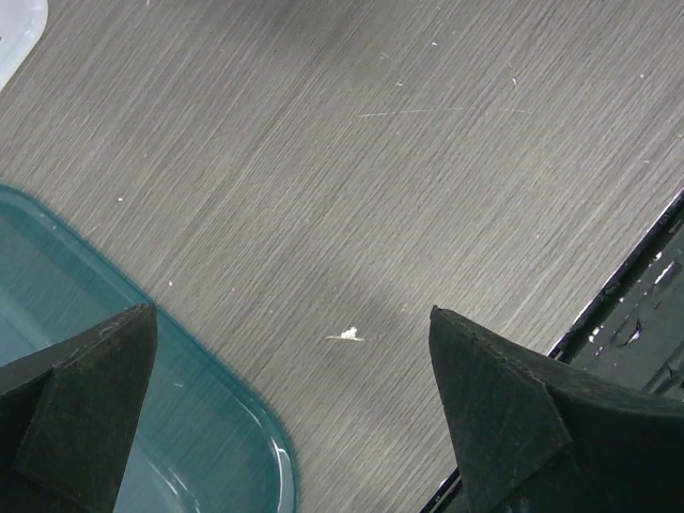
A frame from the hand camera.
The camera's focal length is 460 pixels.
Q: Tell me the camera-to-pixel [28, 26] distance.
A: approx. 332 millimetres
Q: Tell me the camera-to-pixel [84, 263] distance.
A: approx. 316 millimetres
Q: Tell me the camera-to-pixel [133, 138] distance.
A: approx. 321 millimetres
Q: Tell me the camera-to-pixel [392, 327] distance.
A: approx. 294 millimetres
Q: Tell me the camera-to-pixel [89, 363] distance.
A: approx. 96 millimetres
